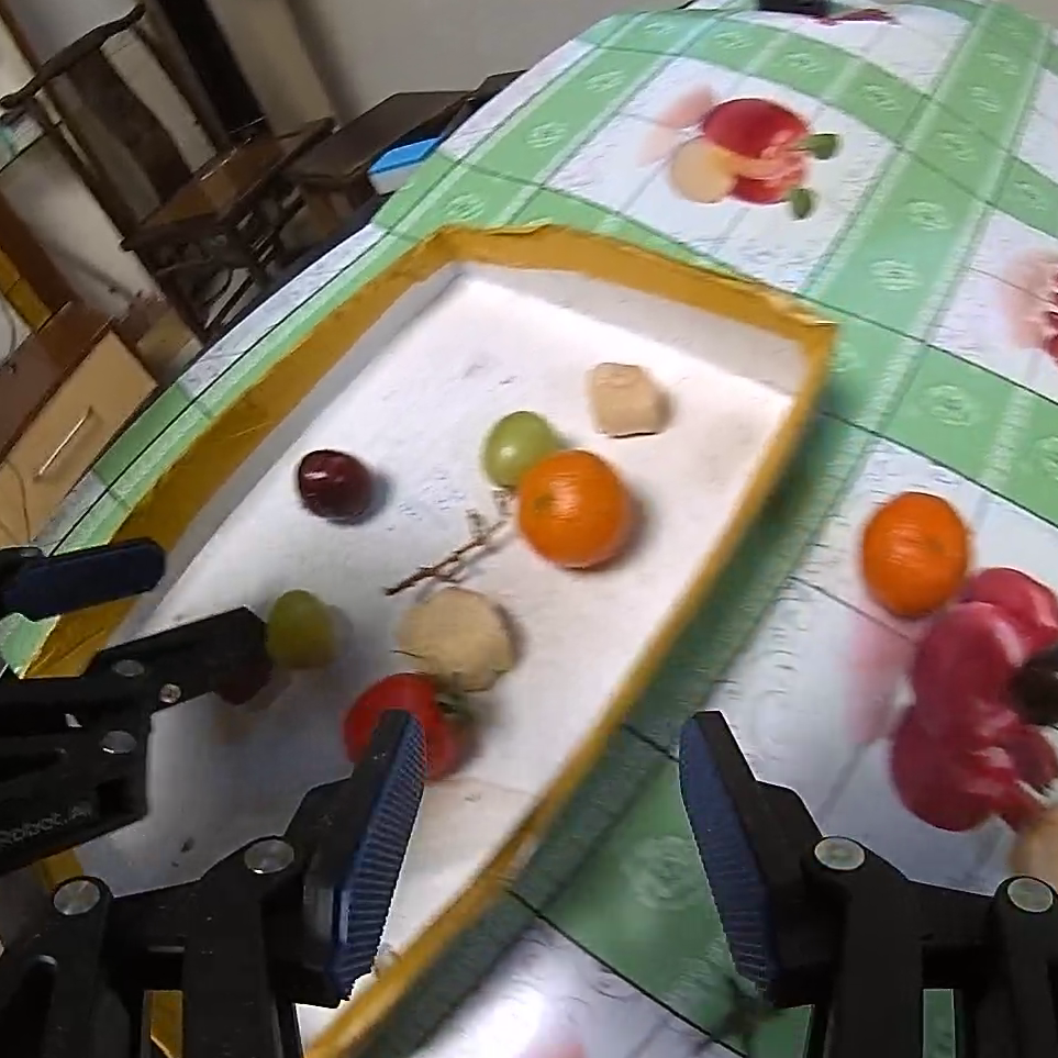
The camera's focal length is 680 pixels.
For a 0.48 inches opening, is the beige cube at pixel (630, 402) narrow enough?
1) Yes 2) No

2) No

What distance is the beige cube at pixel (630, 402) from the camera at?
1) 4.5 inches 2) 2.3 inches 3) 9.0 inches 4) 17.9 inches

3) 9.0 inches

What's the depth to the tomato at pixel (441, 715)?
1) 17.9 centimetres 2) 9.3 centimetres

1) 17.9 centimetres

